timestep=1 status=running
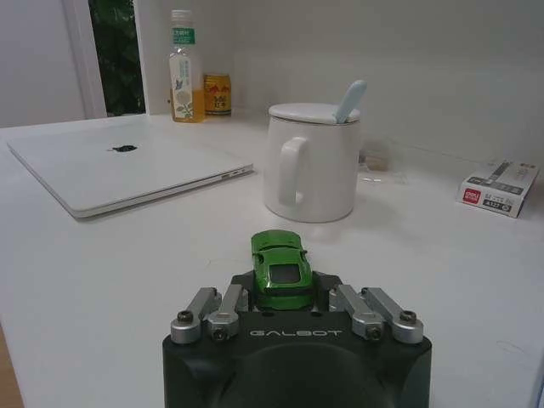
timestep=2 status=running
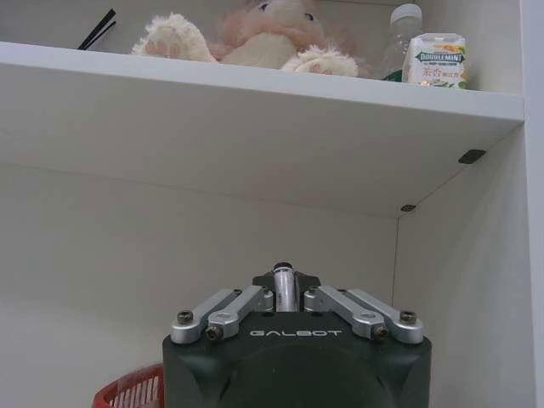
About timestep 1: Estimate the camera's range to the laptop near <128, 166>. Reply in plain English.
Maybe 0.398 meters.
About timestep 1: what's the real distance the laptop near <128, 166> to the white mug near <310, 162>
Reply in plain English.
~0.235 meters
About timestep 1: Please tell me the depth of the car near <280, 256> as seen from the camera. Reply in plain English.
It's roughly 0.213 meters from the lens.
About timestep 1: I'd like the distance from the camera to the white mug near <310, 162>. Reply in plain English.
The depth is 0.280 meters.
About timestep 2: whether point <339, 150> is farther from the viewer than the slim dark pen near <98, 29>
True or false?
false
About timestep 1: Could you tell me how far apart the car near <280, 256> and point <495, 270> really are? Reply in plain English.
My estimate is 0.168 meters.
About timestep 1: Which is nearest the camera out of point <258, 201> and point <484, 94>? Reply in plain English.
Point <258, 201> is the nearer one.
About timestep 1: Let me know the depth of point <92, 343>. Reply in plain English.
I'd say 0.175 meters.
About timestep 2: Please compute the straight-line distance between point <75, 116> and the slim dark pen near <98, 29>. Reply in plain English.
Close to 0.301 meters.
